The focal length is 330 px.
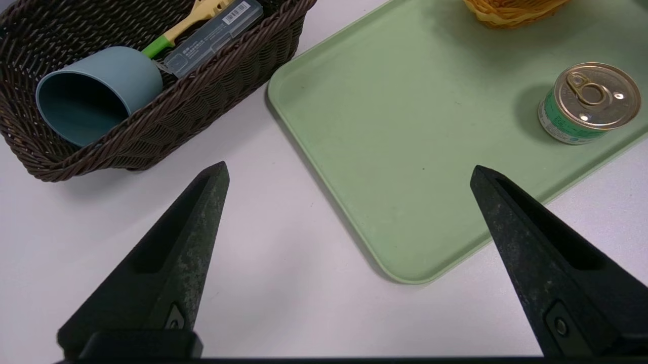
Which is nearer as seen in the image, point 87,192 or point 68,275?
point 68,275

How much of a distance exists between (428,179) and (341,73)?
152 millimetres

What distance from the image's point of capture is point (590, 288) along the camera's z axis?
0.229 ft

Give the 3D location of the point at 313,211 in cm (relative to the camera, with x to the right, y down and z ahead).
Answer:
(-1.0, 2.7, 32.2)

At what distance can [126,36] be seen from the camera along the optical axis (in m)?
0.374

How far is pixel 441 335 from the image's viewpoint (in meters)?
0.273

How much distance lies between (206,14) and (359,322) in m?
0.376

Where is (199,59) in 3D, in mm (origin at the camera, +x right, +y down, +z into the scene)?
(-138, -139, 361)

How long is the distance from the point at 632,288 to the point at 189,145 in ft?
1.229

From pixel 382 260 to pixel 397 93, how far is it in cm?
17.4

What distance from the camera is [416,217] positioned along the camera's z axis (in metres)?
0.304

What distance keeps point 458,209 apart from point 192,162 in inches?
11.01

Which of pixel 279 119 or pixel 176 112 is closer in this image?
pixel 176 112

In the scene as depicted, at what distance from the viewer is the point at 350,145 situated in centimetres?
33.5

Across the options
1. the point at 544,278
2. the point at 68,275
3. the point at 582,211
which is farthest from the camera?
the point at 68,275

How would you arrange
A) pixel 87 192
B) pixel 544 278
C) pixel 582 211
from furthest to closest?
pixel 87 192 > pixel 582 211 > pixel 544 278

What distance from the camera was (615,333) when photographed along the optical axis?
0.062m

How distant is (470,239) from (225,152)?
0.859 feet

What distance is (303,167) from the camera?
1.110 ft

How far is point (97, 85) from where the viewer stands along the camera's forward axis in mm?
327

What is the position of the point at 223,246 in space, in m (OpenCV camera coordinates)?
(-0.100, 0.062, 0.325)

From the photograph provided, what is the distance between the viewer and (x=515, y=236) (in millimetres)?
95
